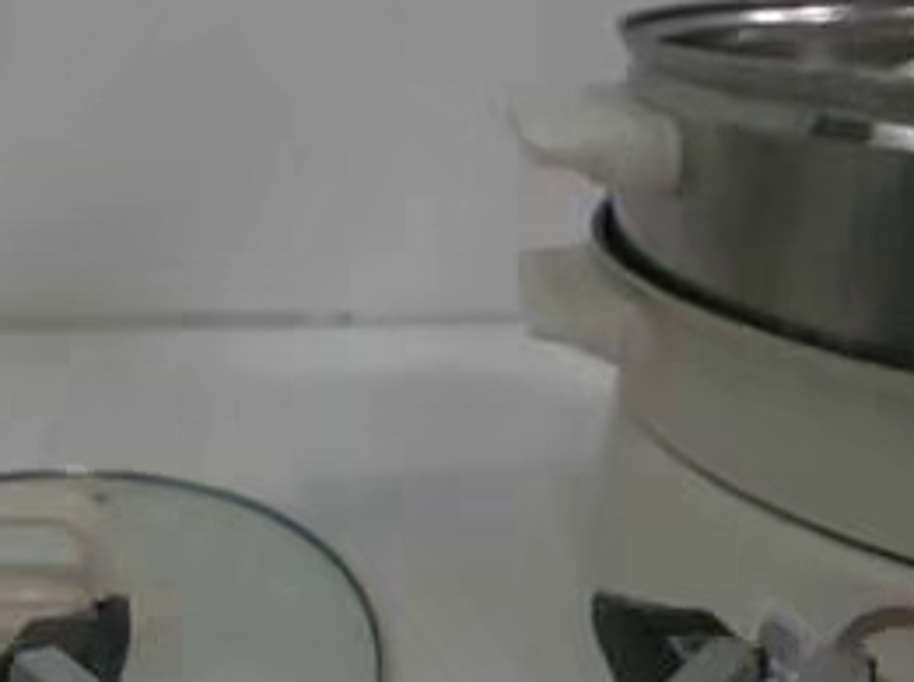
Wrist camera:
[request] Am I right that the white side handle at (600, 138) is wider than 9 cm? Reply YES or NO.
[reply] NO.
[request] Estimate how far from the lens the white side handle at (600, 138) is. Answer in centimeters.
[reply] Roughly 35.2 cm.
